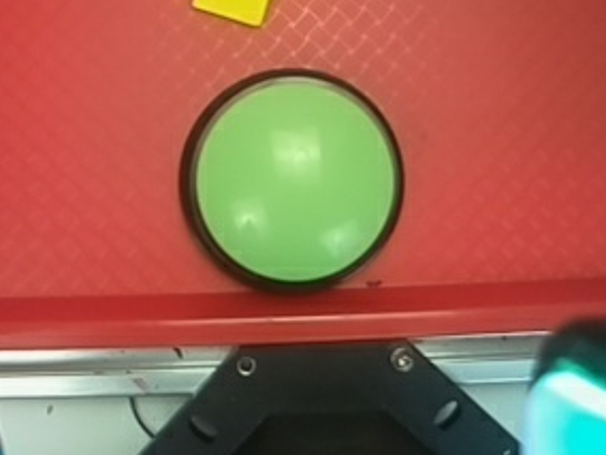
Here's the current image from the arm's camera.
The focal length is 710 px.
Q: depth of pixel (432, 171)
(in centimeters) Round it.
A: 29 centimetres
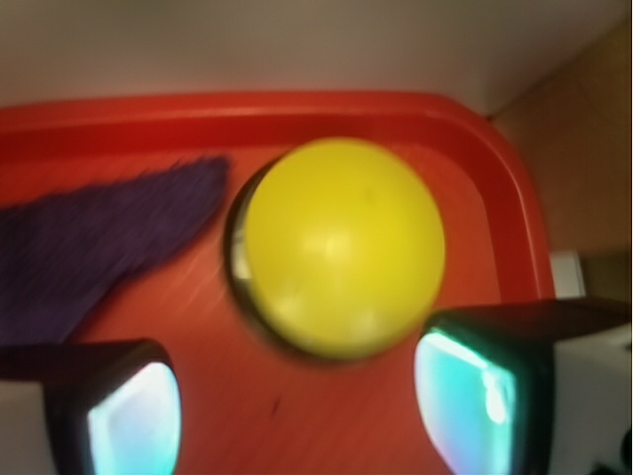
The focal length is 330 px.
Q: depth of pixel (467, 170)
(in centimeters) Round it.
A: 15 centimetres
